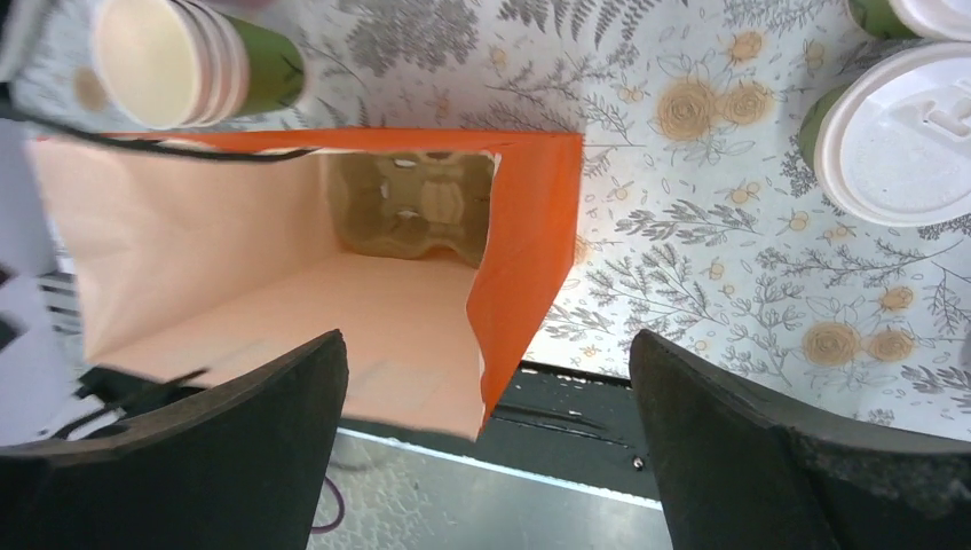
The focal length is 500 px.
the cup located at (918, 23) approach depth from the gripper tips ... 167 mm
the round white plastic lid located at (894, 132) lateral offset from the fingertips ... Right by 204 mm
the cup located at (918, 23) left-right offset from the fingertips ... Right by 209 mm
